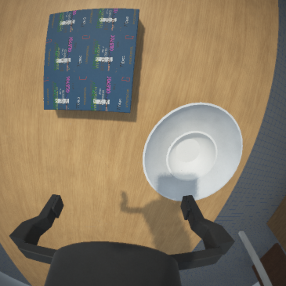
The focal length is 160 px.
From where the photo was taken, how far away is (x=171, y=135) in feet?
0.863

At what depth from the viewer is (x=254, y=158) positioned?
1.057 metres

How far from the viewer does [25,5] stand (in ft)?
0.534

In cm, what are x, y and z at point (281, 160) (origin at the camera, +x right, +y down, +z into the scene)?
(125.3, 13.5, 108.6)

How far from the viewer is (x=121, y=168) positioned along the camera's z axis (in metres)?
0.285

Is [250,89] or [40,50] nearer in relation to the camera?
[40,50]

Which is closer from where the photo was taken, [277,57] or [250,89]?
[250,89]

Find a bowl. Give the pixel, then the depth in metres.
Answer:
[191, 155], 0.271 metres

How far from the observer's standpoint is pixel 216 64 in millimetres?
228

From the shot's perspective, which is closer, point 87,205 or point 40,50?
point 40,50

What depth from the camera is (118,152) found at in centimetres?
27.4

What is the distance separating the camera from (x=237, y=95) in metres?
0.247

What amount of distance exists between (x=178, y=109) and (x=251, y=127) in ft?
0.568

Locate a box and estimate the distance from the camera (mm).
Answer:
(90, 60), 189 mm

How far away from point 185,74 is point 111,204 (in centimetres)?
27.8

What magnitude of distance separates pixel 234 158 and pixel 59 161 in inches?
12.62

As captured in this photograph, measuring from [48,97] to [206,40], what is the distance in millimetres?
260

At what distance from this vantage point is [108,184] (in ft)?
0.971

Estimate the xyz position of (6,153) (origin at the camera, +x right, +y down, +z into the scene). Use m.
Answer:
(-0.295, 0.018, 0.262)
